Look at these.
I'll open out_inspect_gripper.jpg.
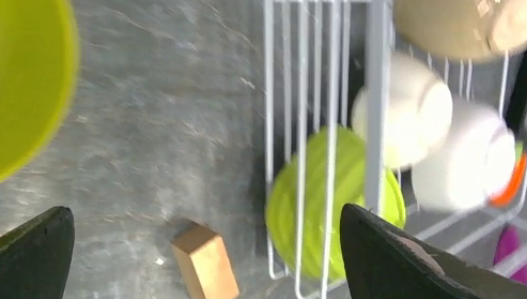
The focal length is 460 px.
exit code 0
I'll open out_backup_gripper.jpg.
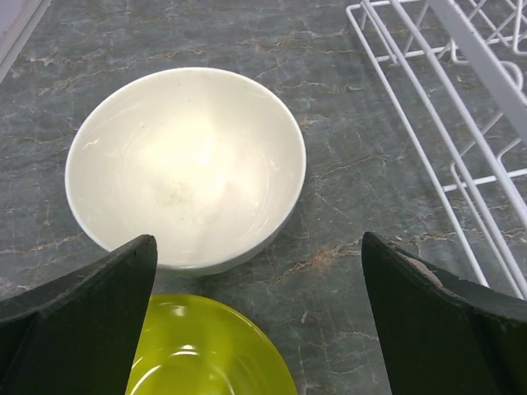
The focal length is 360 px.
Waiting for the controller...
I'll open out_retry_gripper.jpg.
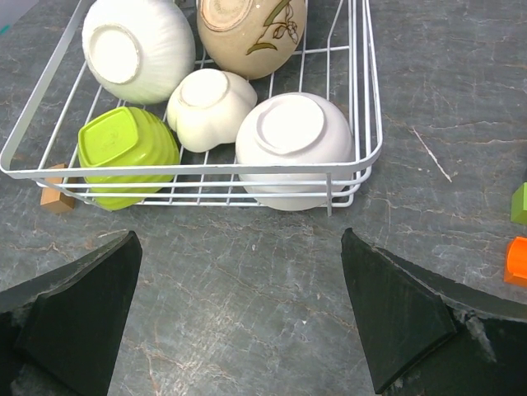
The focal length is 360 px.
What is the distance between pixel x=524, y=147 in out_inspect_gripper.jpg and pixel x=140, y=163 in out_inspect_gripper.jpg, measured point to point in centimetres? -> Estimated: 53.8 centimetres.
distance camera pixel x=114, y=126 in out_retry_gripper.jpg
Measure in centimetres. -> Looks like 33.9 centimetres.
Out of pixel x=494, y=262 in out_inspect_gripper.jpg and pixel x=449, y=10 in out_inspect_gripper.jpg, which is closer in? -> Pixel x=449, y=10 in out_inspect_gripper.jpg.
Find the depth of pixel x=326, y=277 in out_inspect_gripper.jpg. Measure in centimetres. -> Approximately 29.8 centimetres.
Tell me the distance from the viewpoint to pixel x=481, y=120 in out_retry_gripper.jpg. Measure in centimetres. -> 34.8 centimetres from the camera.
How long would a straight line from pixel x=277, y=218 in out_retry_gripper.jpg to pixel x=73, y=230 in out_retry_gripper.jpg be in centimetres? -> approx 22.7 centimetres
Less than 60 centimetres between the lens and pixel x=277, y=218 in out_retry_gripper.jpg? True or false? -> True
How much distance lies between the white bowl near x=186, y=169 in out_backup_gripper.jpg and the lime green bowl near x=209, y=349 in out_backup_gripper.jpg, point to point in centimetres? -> My estimate is 10.7 centimetres.
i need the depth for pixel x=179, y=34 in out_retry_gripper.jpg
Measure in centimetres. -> It's 35.5 centimetres away.
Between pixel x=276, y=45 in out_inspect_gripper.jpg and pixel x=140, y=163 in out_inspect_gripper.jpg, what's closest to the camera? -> Closer: pixel x=140, y=163 in out_inspect_gripper.jpg
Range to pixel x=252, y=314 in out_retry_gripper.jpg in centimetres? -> 30.4 centimetres from the camera.
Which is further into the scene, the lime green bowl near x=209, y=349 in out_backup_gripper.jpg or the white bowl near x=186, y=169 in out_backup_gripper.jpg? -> The white bowl, by depth.
